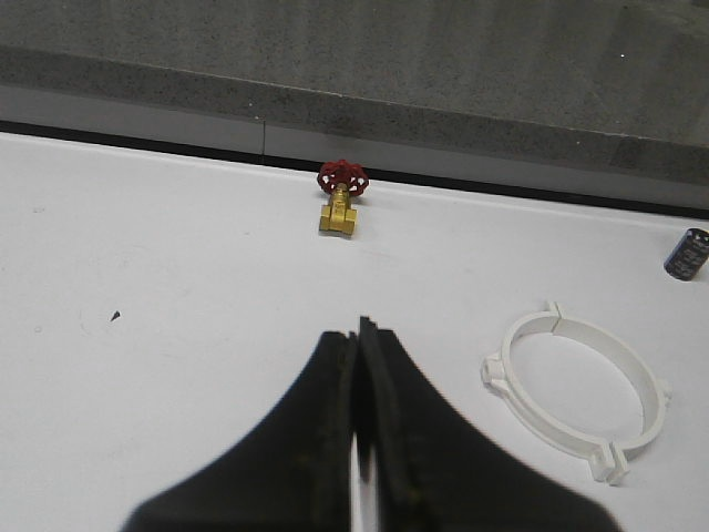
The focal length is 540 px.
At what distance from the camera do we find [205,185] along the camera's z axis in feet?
1.814

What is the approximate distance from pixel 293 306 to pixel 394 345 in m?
0.339

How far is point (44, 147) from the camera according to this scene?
0.559 meters

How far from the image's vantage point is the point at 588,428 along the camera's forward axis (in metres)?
0.403

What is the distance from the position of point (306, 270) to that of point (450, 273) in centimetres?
13.5

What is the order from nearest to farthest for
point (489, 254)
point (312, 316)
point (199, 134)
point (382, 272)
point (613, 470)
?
1. point (613, 470)
2. point (312, 316)
3. point (382, 272)
4. point (489, 254)
5. point (199, 134)

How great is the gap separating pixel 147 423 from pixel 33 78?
0.374 m

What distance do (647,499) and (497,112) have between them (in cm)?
36.2

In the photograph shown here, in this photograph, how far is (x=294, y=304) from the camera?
45.0 cm

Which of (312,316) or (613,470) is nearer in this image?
(613,470)

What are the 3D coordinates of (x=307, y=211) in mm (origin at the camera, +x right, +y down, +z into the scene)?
(-48, -31, 547)

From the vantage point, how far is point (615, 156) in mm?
572

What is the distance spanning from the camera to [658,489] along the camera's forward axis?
0.373m

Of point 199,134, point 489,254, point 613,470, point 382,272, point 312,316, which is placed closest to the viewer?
point 613,470

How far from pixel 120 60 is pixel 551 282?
0.461m

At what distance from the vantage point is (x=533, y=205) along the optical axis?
613mm

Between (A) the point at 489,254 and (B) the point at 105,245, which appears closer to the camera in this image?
(B) the point at 105,245

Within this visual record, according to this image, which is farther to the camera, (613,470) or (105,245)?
(105,245)

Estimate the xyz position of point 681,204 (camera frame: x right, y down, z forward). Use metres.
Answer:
(0.374, -0.042, 0.628)

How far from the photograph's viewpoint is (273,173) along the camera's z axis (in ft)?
1.929

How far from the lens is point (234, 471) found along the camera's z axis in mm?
67

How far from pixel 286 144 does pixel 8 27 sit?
0.962 ft

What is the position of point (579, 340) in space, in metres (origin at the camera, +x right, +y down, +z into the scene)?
(0.192, 0.085, 0.468)
